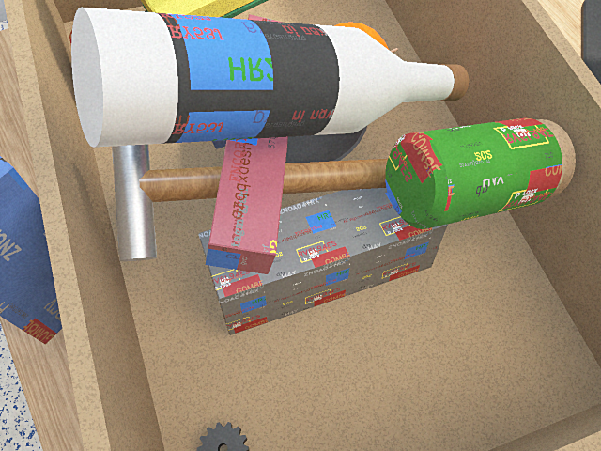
What depth would a depth sensor at the camera report for the spot at pixel column 206, row 214? -> Approximately 52.5 cm.
What depth would a depth sensor at the camera report for the bottle seen at column 236, row 78? -> Approximately 31.4 cm.
What depth would a depth sensor at the camera report for the box seen at column 325, row 257? -> Approximately 42.7 cm.
What depth would a depth sensor at the camera report for the jar seen at column 477, row 170? -> Approximately 37.6 cm.
